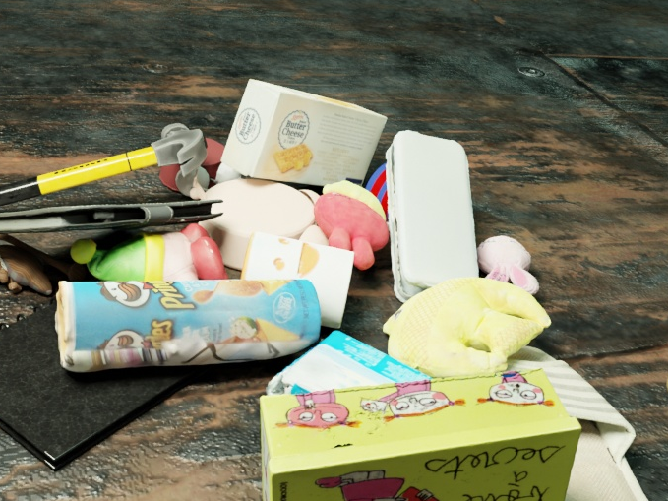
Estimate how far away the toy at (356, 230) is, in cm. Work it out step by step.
Endpoints: (322, 189), (387, 243)
Real size ≈ 9.2 cm
Size in pixels = sqrt((387 - 322)^2 + (243 - 189)^2) = 85 px
Focal length ≈ 900 px
Distance = focal length * real size / size in pixels = 900 * 9.2 / 85 = 97.4 cm
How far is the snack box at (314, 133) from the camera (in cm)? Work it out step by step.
Endpoints: (232, 123), (371, 159)
Real size ≈ 17.5 cm
Size in pixels = sqrt((371 - 232)^2 + (159 - 123)^2) = 144 px
Distance = focal length * real size / size in pixels = 900 * 17.5 / 144 = 109.4 cm
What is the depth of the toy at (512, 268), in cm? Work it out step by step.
Endpoints: (478, 260), (538, 282)
Real size ≈ 7.3 cm
Size in pixels = sqrt((538 - 478)^2 + (282 - 260)^2) = 64 px
Distance = focal length * real size / size in pixels = 900 * 7.3 / 64 = 102.7 cm
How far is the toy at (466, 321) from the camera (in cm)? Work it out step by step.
Endpoints: (382, 329), (550, 320)
Real size ≈ 16.4 cm
Size in pixels = sqrt((550 - 382)^2 + (329 - 320)^2) = 168 px
Distance = focal length * real size / size in pixels = 900 * 16.4 / 168 = 87.9 cm
